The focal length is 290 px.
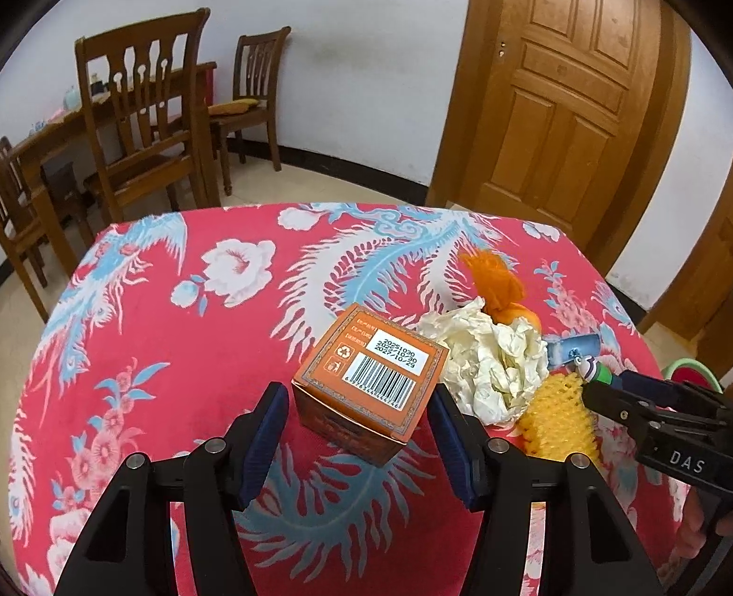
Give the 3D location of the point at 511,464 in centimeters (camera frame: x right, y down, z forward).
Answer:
(4.1, 4.5, 6.4)

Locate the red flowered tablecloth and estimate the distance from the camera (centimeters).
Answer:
(179, 368), 13.7 centimeters

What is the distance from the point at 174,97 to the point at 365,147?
3.234 ft

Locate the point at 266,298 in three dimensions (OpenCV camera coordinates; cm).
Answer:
(-6.5, 0.0, 18.0)

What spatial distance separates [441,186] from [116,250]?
4.417ft

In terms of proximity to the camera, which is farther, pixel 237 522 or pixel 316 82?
pixel 316 82

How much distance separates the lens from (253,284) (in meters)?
0.188

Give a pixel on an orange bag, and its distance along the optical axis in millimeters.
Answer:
[499, 282], 140 millimeters

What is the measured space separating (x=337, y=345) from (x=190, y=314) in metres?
0.120

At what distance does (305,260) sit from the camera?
0.211m

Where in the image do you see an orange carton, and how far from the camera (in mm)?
(369, 382), 95 mm

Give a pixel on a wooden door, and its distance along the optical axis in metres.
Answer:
(569, 108), 0.871 metres

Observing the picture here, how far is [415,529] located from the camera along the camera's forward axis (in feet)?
0.320

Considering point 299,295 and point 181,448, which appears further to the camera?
point 299,295

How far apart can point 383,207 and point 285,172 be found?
156.9cm

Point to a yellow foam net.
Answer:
(555,420)

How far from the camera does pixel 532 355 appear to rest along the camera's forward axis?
0.115m

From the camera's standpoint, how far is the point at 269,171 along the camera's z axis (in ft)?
5.245

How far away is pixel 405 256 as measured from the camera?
0.229m

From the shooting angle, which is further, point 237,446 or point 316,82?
point 316,82

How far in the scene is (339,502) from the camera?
0.342 ft

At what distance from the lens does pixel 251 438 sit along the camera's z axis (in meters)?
0.076
